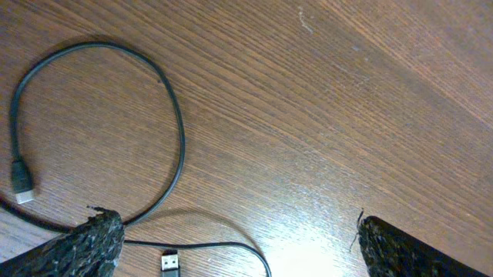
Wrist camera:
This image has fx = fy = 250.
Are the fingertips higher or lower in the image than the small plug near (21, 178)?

lower

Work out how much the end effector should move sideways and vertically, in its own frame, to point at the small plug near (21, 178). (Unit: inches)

left by 6.0 in, then down by 1.0 in

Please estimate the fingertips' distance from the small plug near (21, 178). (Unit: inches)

approximately 6.6 in

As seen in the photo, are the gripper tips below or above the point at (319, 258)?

above

